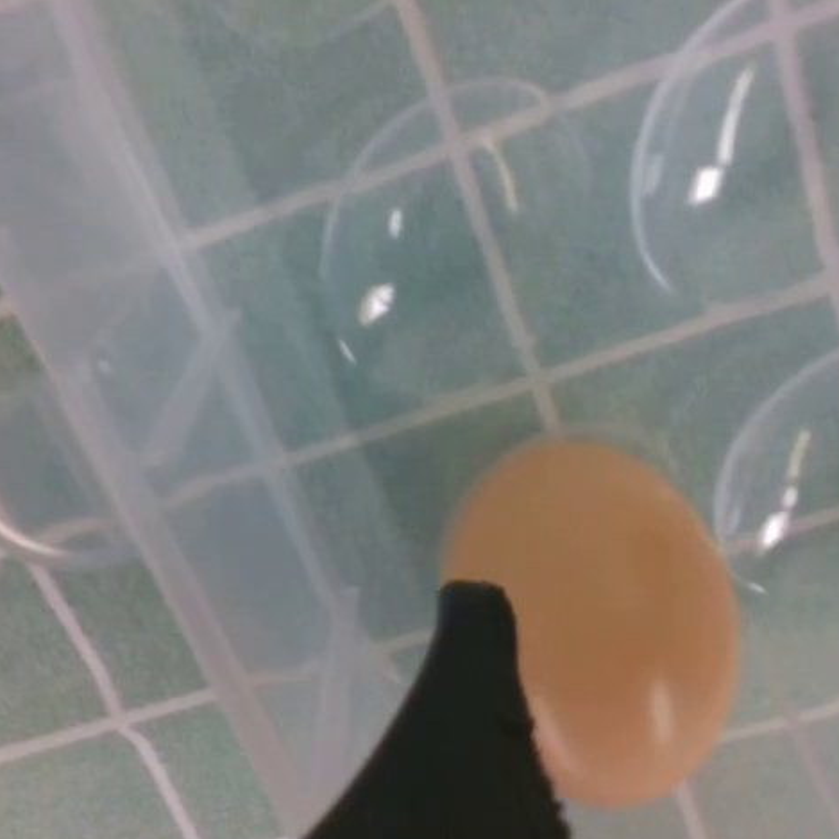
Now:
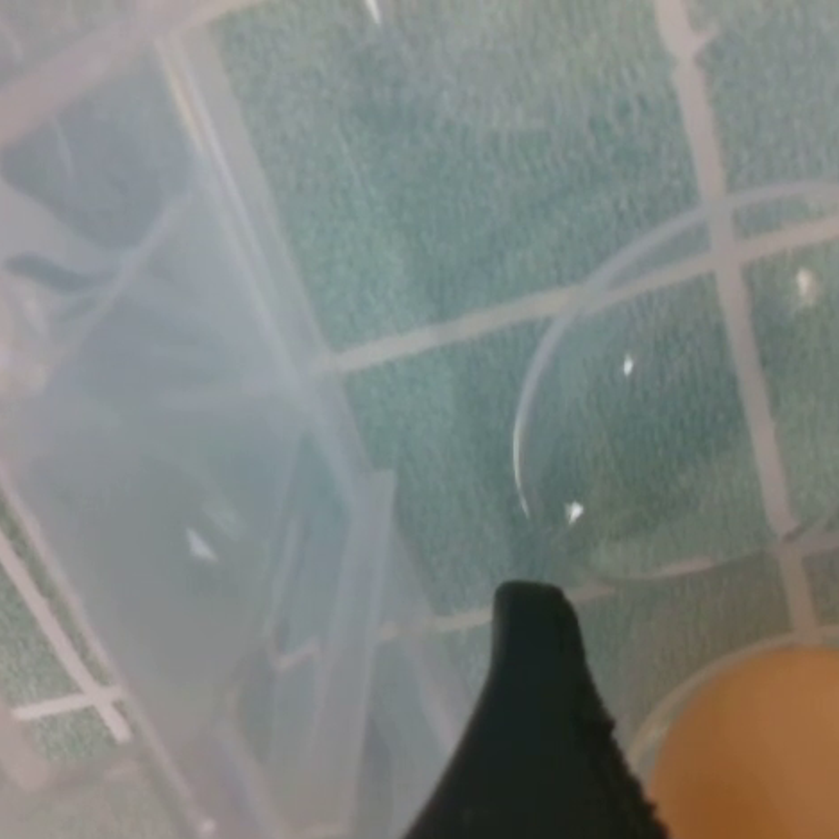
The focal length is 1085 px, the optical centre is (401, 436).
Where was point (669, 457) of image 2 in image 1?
[438, 306]
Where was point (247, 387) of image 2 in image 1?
[125, 264]
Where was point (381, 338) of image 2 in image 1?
[219, 220]
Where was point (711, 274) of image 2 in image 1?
[448, 160]
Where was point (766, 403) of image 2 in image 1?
[500, 260]
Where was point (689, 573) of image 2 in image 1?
[465, 403]
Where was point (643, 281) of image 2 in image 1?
[400, 167]
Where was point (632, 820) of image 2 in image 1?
on the gripper
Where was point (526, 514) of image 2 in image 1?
[340, 359]
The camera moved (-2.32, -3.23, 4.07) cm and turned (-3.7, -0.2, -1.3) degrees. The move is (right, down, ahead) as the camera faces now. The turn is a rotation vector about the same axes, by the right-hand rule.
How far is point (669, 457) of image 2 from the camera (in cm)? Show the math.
Match in image 1: (438, 306)
Lens distortion: small
Without the rotation = (438, 306) rotated by (3.7, 0.2, 1.3) degrees = (446, 235)
Disparity in x = 446 - 669 = -223 px
Pixels from centre = 446 - 401 = 45 px
Depth = (focal length * move right - pixels from centre * move ahead) / disparity = (1085 * (-2.32) - 45 * 4.07) / (-223) = (-2517.2 - 183.15) / (-223) = -2700.35 / (-223) = 12.1 cm
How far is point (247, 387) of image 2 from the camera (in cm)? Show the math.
Match in image 1: (125, 264)
Lens distortion: small
Without the rotation = (125, 264) rotated by (3.7, 0.2, 1.3) degrees = (130, 185)
Disparity in y = 185 - 387 = -202 px
Pixels from centre = 185 - 436 = -251 px
Depth = (focal length * move down - pixels from centre * move ahead) / disparity = (1085 * (-3.23) - (-251) * 4.07) / (-202) = (-3504.55 - (-1021.57)) / (-202) = -2482.98 / (-202) = 12.3 cm
